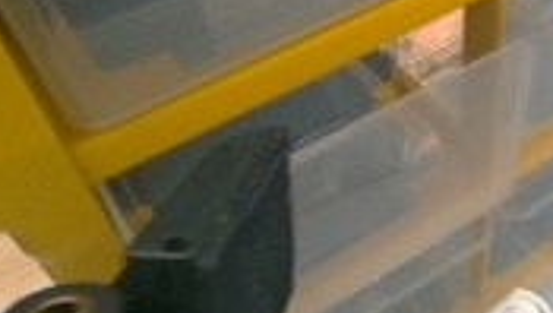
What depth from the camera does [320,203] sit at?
7.97 inches

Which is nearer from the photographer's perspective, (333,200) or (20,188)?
(20,188)

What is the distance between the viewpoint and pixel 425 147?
208 millimetres

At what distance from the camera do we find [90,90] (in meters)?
0.145

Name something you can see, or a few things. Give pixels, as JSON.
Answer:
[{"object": "clear drawer", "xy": [491, 150]}]

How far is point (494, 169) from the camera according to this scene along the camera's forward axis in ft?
0.756

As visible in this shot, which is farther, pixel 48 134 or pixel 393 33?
pixel 393 33

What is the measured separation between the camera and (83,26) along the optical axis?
0.450 ft

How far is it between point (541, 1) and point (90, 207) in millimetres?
133

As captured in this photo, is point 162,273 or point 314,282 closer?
point 162,273

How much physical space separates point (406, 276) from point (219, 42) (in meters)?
0.131

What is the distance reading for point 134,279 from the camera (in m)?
0.074

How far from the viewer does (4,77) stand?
0.127 meters

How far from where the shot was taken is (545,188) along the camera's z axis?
25.9cm

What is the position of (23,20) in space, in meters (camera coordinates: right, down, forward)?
(-0.043, -0.024, 0.131)

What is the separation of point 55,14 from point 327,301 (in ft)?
0.444

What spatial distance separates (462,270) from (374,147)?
0.387ft

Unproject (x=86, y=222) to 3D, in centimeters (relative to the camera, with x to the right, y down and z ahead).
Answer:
(-3.9, 1.4, 15.7)
